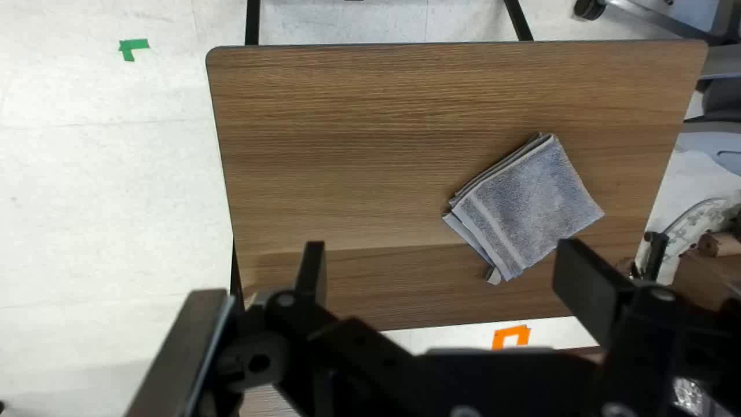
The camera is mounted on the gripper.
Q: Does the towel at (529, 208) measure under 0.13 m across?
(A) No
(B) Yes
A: (A)
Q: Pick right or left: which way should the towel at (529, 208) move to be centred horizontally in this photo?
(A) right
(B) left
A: (B)
